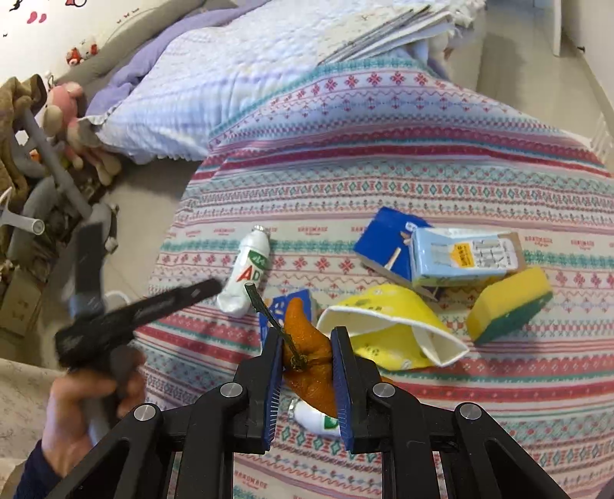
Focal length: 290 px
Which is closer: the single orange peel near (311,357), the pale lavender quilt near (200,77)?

the single orange peel

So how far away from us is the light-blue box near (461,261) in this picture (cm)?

23.6 centimetres

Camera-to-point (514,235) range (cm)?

23.6 centimetres

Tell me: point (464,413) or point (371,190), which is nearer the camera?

point (464,413)

